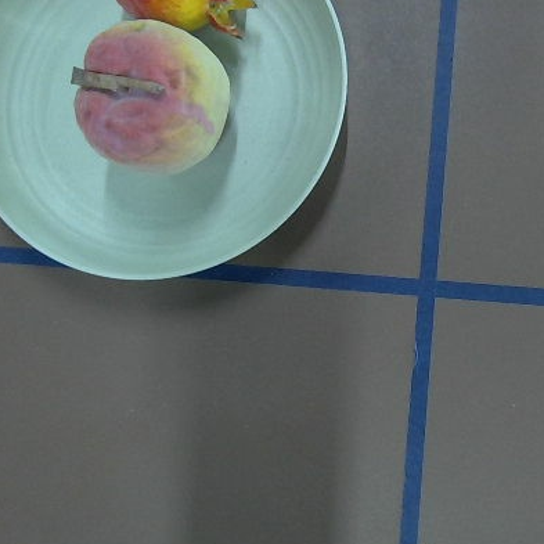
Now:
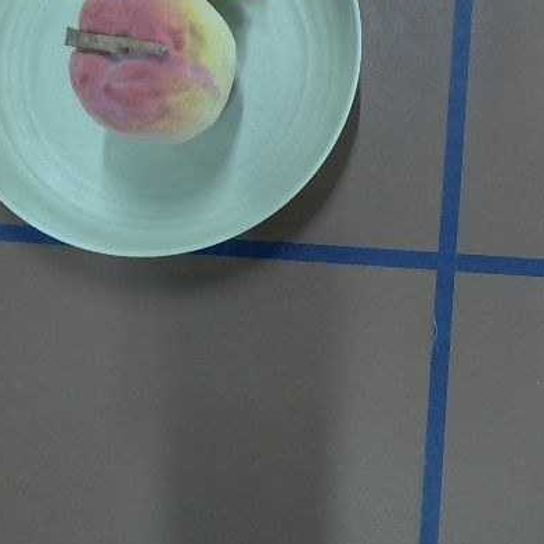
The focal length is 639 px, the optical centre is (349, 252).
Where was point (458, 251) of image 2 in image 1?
[438, 278]
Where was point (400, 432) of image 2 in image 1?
[381, 451]
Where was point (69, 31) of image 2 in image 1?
[75, 70]
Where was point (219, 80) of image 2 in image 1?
[213, 116]
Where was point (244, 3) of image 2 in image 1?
[239, 44]
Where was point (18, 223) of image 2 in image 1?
[24, 246]
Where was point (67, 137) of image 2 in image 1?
[72, 167]
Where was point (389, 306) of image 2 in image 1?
[372, 330]
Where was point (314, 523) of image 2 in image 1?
[297, 538]
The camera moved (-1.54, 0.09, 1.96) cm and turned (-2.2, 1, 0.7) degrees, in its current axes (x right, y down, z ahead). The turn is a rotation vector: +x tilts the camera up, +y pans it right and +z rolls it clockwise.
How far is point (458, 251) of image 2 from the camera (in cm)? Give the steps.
Match in image 1: (438, 278)
Lens distortion: small
Corrected for the turn = (438, 278) rotated by (2.2, -1, -0.7) degrees = (427, 252)
Disparity in x = 427 - 458 = -31 px
Pixels from centre = 427 - 349 = 78 px
Depth = (focal length × move right - pixels from centre × move ahead) / disparity = (639 × (-1.54) - 78 × 1.96) / (-31) = (-984.06 - 152.88) / (-31) = -1136.94 / (-31) = 36.7 cm
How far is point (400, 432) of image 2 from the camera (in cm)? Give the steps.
Match in image 1: (381, 451)
Lens distortion: small
Corrected for the turn = (381, 451) rotated by (2.2, -1, -0.7) degrees = (372, 424)
Disparity in x = 372 - 400 = -28 px
Pixels from centre = 372 - 349 = 23 px
Depth = (focal length × move right - pixels from centre × move ahead) / disparity = (639 × (-1.54) - 23 × 1.96) / (-28) = (-984.06 - 45.08) / (-28) = -1029.14 / (-28) = 36.8 cm
